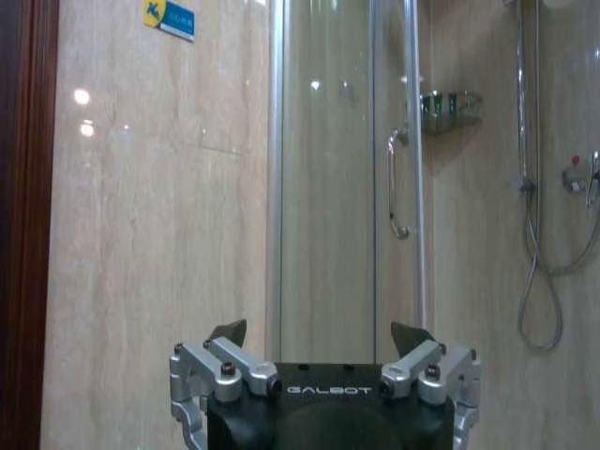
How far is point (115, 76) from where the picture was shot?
2.331 feet

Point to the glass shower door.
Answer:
[347,178]

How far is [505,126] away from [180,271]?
1249 mm

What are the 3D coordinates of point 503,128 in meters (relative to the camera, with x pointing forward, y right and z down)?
(1.218, 0.784, -0.289)

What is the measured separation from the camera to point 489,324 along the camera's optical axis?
1207 millimetres

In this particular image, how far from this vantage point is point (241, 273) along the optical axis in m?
0.862

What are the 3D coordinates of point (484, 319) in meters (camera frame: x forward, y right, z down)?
(1.223, 0.710, 0.280)

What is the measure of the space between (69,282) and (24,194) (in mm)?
153

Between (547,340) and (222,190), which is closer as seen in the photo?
(222,190)

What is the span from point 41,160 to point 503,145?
57.10 inches

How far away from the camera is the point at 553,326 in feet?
3.470

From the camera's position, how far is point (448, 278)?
134.5cm

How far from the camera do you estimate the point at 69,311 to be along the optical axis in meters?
0.640

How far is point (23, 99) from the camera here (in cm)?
60.9

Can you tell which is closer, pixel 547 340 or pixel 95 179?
pixel 95 179

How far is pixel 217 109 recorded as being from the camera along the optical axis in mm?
846

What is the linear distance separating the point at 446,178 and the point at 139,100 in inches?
48.41

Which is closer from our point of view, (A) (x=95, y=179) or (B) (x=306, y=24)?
(A) (x=95, y=179)
